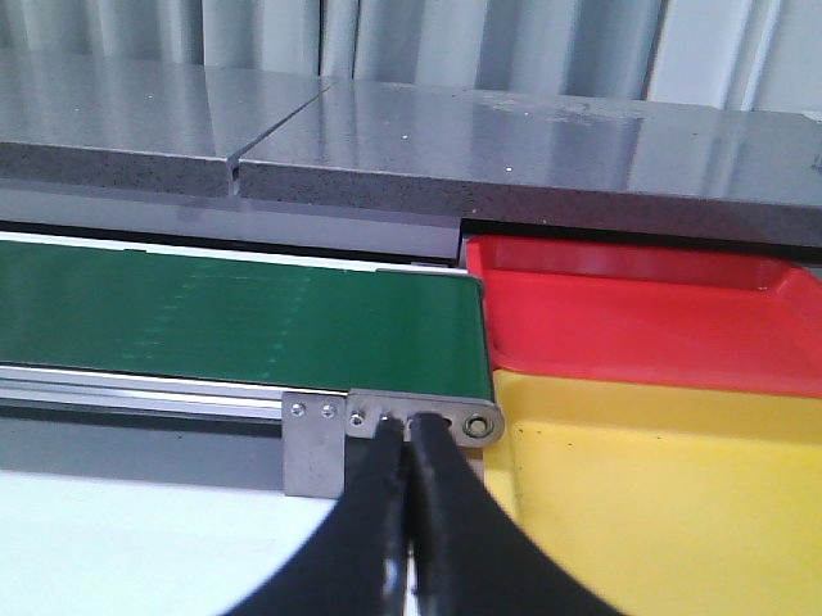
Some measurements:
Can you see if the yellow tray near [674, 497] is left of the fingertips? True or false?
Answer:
false
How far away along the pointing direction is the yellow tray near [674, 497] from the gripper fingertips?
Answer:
That'd be 7.9 in.
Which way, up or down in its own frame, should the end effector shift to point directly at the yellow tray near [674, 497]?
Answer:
It's down in the gripper's frame.
